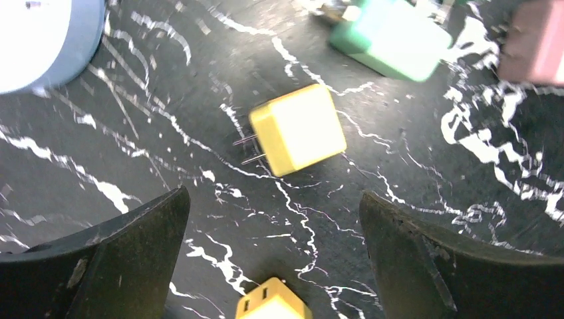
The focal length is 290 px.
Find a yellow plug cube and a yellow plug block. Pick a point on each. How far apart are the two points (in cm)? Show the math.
Yellow plug cube: at (294, 122), depth ≈ 15.6 cm
Yellow plug block: at (271, 302), depth ≈ 19.9 cm
Gap across the image ≈ 12.0 cm
Depth gap = 19.9 - 15.6 = 4.3 cm
Straight-line distance = sqrt(gap across the image^2 + depth gap^2) = sqrt(12.0^2 + 4.3^2) = 12.7 cm
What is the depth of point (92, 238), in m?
0.08
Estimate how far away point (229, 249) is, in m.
0.21
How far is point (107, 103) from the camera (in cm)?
17.8
